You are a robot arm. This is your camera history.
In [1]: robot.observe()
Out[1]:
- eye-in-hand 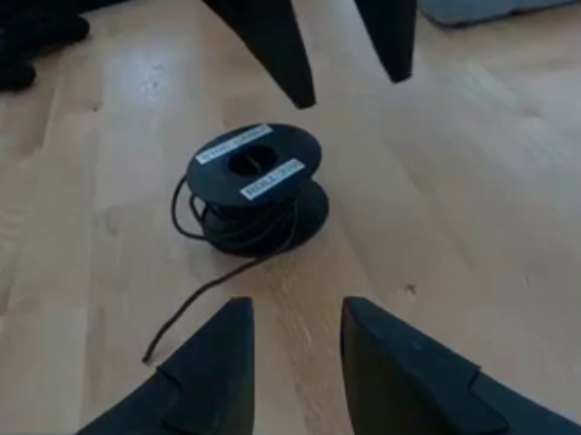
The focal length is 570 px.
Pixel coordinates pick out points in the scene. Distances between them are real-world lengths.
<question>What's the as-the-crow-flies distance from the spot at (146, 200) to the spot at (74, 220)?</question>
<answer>Around 4.3 cm.</answer>
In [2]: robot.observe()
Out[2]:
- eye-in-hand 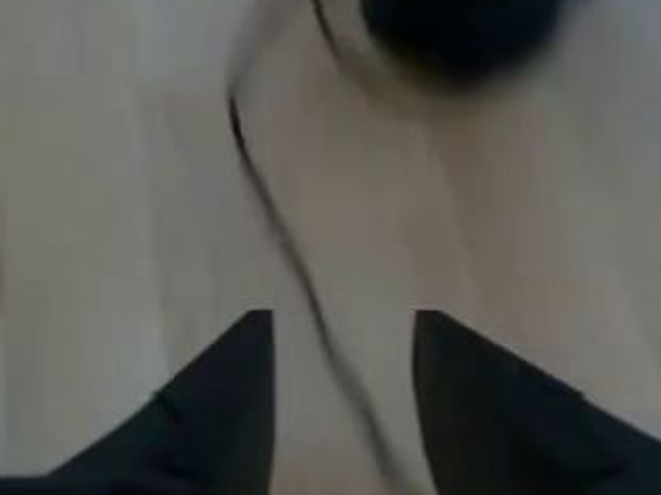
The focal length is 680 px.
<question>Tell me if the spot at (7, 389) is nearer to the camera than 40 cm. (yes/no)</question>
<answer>Yes.</answer>
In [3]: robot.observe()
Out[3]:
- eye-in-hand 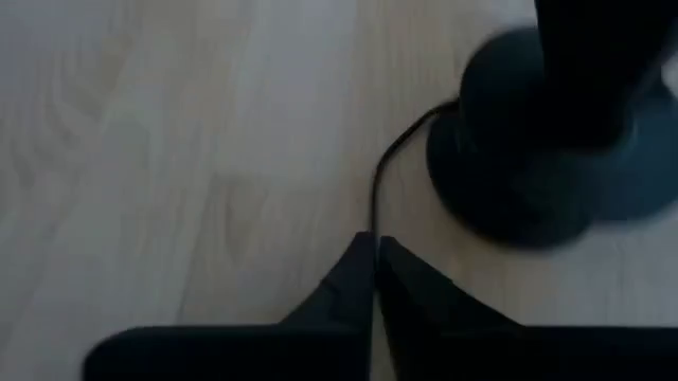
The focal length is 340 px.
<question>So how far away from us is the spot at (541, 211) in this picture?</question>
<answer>Around 10.7 cm.</answer>
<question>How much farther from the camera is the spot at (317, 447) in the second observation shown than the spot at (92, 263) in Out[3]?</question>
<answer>7.7 cm.</answer>
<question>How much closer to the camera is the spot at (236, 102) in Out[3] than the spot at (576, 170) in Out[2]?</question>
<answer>8.7 cm.</answer>
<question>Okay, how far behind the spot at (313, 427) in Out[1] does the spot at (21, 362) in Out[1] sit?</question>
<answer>Around 4.1 cm.</answer>
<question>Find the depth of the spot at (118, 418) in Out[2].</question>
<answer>Around 17.4 cm.</answer>
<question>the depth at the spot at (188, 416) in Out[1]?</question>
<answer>Around 6.1 cm.</answer>
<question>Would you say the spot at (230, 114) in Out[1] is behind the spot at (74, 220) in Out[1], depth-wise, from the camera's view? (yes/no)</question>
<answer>Yes.</answer>
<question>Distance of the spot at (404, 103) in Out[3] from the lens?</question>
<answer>Around 12.4 cm.</answer>
